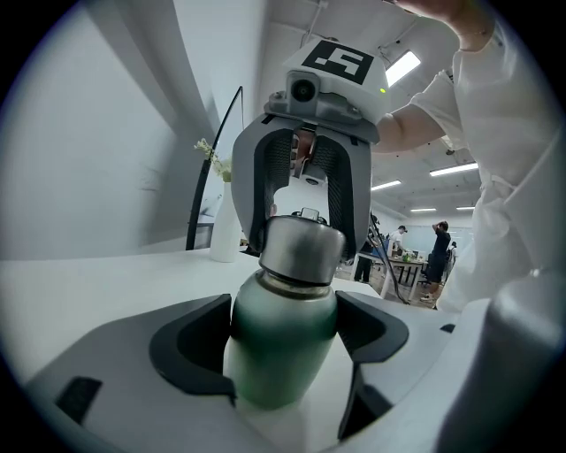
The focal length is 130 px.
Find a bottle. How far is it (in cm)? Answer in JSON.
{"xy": [286, 309], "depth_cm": 6.8}
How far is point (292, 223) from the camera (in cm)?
7.4
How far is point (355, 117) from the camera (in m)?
0.085
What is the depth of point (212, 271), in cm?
30.0
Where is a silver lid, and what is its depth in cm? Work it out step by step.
Pixel: (303, 249)
Endpoints: (293, 279), (309, 220)
Size in pixels = sqrt((309 - 293)^2 + (279 - 220)^2) = 61 px
Actual size: about 3.4 cm
Distance from the camera = focal length * actual size / size in pixels = 130 * 3.4 / 61 = 7.2 cm
